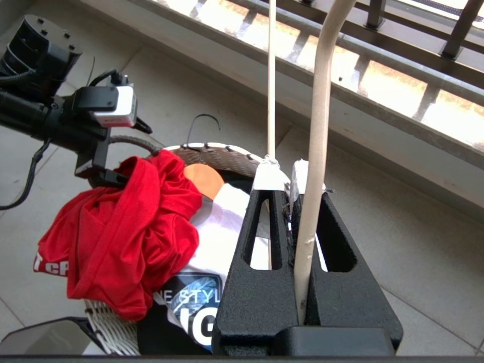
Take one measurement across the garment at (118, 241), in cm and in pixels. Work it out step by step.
Physical size ≈ 22.7 cm
Opposite edges: (73, 298), (183, 163)
Size in the image = sqrt((183 - 73)^2 + (298 - 163)^2) = 174 px
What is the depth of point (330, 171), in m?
0.83
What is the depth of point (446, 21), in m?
0.51
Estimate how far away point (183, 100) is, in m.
0.97
